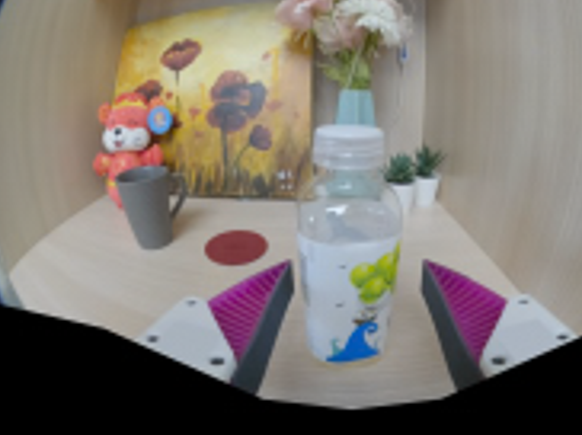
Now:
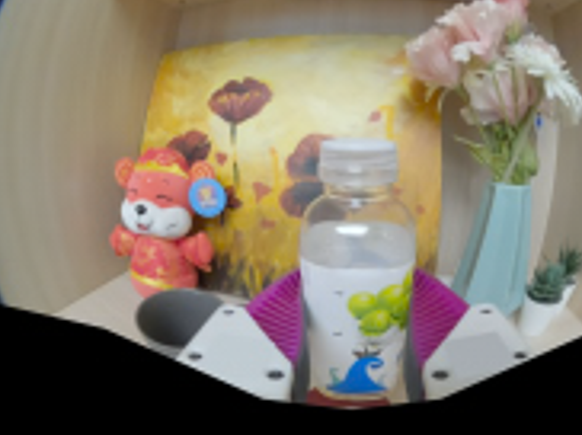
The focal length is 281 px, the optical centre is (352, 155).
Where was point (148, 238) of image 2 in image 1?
[121, 153]
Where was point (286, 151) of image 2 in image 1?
[209, 84]
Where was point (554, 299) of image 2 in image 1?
[404, 180]
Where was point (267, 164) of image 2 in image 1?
[197, 94]
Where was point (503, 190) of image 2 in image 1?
[345, 94]
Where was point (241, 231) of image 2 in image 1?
[182, 144]
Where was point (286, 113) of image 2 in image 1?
[210, 59]
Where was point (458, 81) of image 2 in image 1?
[310, 26]
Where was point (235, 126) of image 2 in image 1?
[178, 72]
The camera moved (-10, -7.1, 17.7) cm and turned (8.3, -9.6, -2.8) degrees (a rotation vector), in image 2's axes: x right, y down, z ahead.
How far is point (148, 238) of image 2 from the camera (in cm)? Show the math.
Match in image 1: (121, 153)
Lens distortion: too large to triangulate
Depth by eye: about 28.0 cm
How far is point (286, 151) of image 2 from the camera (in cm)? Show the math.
Match in image 1: (209, 84)
Lens distortion: too large to triangulate
Depth by eye: about 37.0 cm
